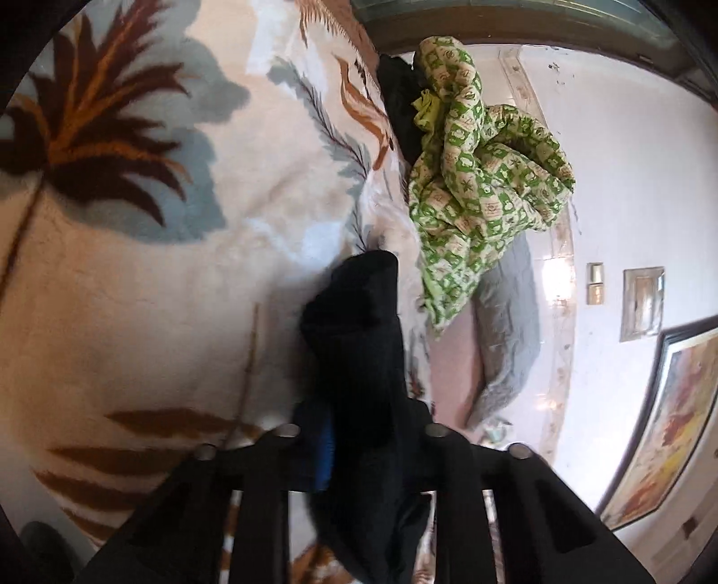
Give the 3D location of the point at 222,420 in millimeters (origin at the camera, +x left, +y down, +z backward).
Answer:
(52, 42, -88)

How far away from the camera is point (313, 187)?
0.147 m

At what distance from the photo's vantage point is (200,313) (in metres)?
0.083

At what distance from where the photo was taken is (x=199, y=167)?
7.9 centimetres

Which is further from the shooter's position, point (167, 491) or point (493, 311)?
point (493, 311)

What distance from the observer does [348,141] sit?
0.648ft

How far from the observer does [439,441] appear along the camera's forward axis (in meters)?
0.072

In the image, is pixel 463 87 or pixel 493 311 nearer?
pixel 463 87

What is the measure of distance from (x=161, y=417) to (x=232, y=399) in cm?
3.1

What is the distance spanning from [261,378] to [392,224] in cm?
21.2

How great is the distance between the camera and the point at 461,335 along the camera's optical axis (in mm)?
756

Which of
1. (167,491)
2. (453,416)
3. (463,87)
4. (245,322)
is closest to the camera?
(167,491)

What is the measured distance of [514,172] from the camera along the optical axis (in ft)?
1.597

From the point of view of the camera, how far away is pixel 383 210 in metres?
0.279

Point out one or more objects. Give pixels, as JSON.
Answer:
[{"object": "black pants", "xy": [355, 342]}]

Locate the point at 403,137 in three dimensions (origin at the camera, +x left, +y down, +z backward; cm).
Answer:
(-8.4, -35.3, -49.2)

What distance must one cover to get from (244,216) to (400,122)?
20.19 inches

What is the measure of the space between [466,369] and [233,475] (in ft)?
2.645
